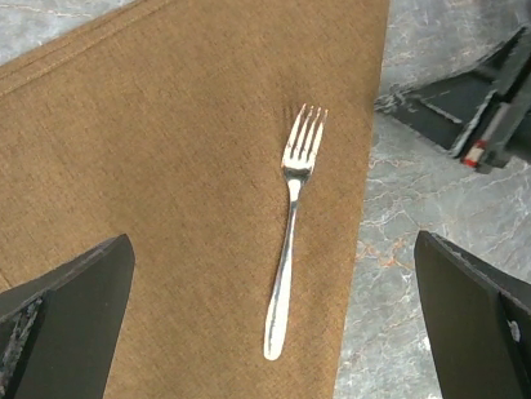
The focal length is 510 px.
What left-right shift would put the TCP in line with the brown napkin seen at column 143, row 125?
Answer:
9.6 cm to the left.
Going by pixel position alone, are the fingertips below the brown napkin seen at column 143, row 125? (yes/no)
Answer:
Yes.
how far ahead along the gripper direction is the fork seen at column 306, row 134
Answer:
20.8 cm.
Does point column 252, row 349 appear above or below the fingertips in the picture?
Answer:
Below.
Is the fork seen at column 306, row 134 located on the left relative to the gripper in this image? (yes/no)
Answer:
No.
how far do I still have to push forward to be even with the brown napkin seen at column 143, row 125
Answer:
18.7 cm.
